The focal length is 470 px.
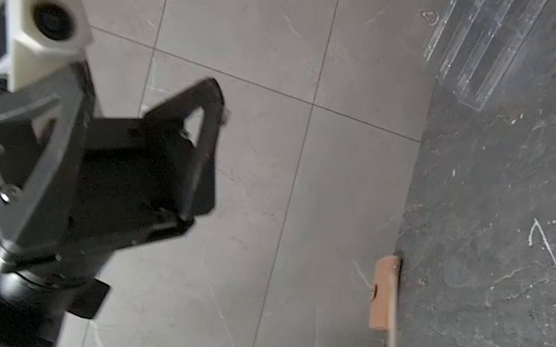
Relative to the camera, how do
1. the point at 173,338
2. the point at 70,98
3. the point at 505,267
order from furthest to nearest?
the point at 173,338
the point at 505,267
the point at 70,98

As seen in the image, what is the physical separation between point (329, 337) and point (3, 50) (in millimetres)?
662

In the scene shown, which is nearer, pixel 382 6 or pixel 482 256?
pixel 482 256

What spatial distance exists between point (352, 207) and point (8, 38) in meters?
0.604

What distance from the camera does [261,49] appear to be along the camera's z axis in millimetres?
810

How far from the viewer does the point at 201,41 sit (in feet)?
2.629

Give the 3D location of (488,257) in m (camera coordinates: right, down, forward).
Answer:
(0.231, 0.086, 0.479)

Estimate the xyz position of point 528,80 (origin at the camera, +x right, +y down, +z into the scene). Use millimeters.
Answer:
(279, -99, 488)

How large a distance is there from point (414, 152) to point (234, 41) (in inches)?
13.65

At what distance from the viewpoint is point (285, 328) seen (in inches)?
32.13

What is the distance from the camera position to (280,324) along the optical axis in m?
0.816

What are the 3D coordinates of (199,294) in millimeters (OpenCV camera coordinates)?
(-116, 185, 801)

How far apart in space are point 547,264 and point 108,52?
669 mm

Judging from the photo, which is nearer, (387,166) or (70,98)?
(70,98)

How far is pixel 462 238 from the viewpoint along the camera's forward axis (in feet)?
1.795

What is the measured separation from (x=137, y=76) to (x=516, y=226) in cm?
59.1

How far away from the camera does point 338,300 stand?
0.826 metres

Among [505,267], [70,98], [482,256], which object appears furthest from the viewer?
[482,256]

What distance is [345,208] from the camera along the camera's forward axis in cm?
82.5

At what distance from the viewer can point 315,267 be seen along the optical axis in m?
0.821

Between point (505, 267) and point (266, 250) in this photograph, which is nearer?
point (505, 267)

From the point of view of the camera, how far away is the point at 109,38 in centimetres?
79.0

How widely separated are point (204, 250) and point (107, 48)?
30.9cm
